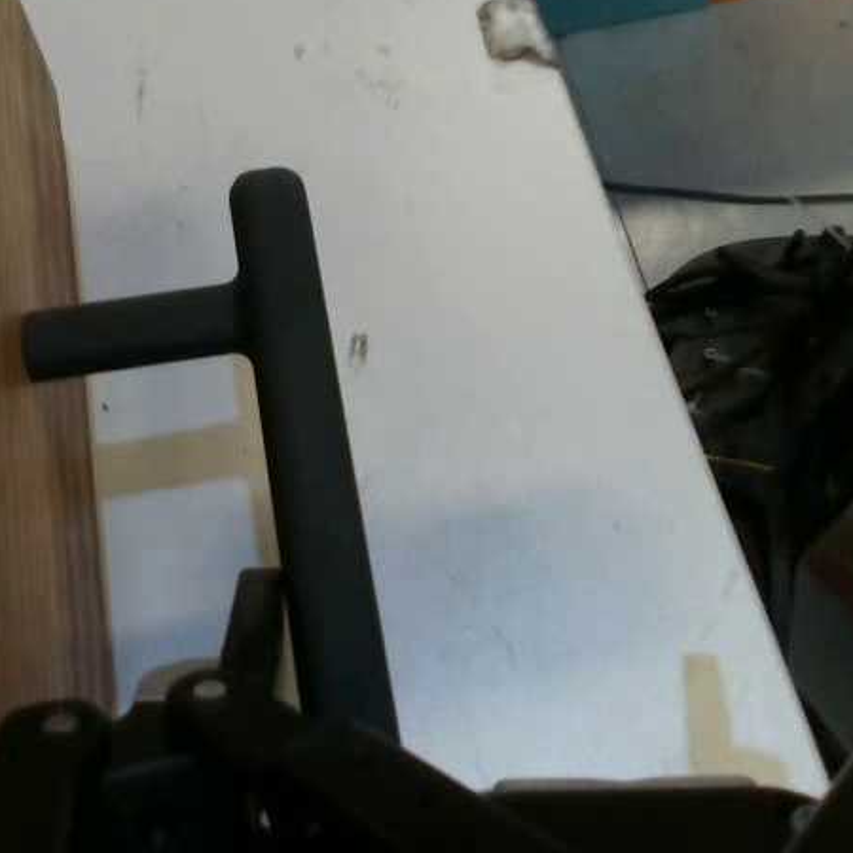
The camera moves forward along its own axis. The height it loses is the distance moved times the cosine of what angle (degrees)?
21 degrees
